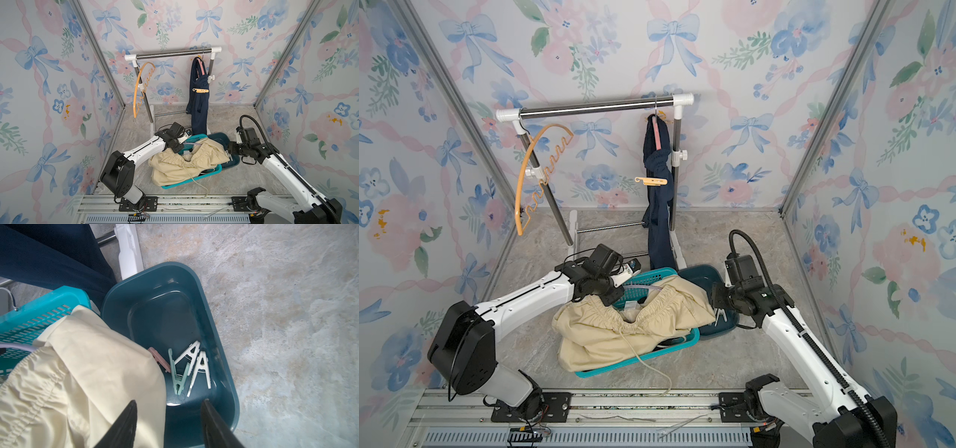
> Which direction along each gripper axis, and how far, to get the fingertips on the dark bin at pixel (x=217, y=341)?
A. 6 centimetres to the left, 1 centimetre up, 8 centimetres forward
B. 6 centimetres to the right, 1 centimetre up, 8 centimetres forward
B
